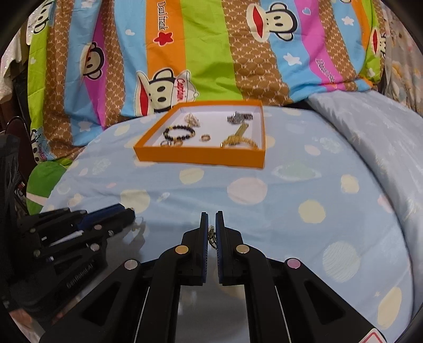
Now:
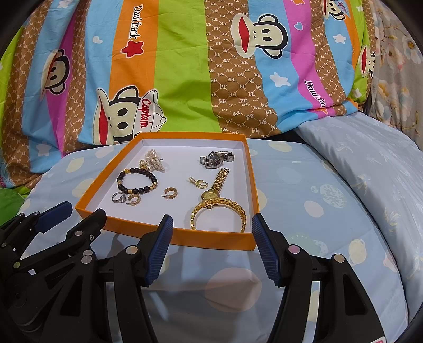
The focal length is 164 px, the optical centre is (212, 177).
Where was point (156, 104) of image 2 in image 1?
[189, 82]
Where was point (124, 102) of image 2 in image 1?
[162, 81]
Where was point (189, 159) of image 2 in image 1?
[218, 119]
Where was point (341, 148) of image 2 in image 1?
[342, 112]
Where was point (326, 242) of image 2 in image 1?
[321, 171]
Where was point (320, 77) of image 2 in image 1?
[331, 57]
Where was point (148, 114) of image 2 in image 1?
[183, 90]
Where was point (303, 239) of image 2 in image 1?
[301, 167]
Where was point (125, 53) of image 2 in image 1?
[157, 42]
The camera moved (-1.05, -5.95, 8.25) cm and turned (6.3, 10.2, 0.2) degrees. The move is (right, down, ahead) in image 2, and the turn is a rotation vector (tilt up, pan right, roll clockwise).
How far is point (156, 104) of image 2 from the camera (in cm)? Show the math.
Same point in image 1: (189, 82)
Lens distortion: too large to triangulate
Depth by eye ≈ 37.4 cm
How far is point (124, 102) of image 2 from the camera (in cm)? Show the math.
Same point in image 1: (162, 81)
Lens distortion: too large to triangulate
Depth by eye ≈ 35.1 cm
